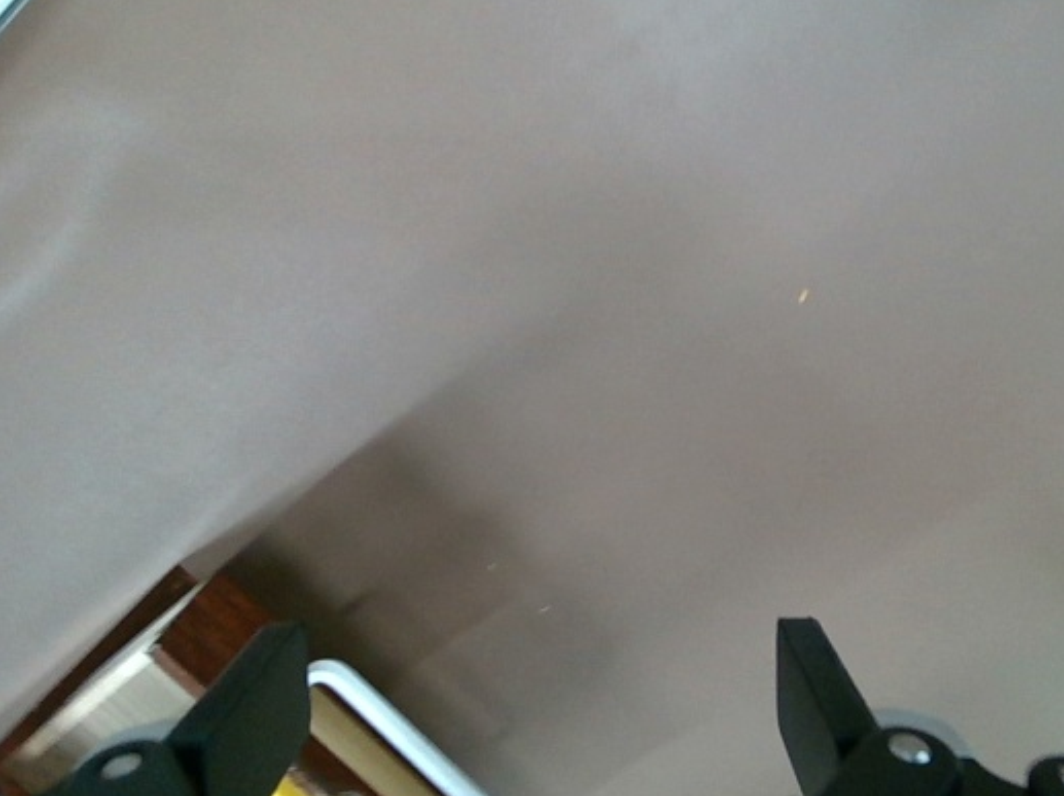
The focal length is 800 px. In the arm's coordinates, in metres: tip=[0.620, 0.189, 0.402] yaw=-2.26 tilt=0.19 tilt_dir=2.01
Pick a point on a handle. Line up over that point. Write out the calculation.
Handle: pixel (396, 741)
Going straight down, the gripper lands at: (620, 263)
Gap right in the image ≈ -0.133 m
Gap up in the image ≈ -0.274 m
Image right, in the arm's axes = (cos(yaw), sin(yaw)) = (cos(-2.26), sin(-2.26)) = (-0.636, -0.772)
Image up, in the arm's axes = (-sin(yaw), cos(yaw)) = (0.772, -0.636)
Move = gap right × image right + gap up × image up = -0.133 × (-0.636, -0.772) + (-0.274) × (0.772, -0.636) = (-0.127, 0.277) m
Target = tip + move = (0.620, 0.189) + (-0.127, 0.277) = (0.493, 0.466) m
Length of the move = √((-0.127)² + 0.277²) = 0.305 m
Already lined up (within 0.02 m)? 0.305 ≥ 0.02, so no
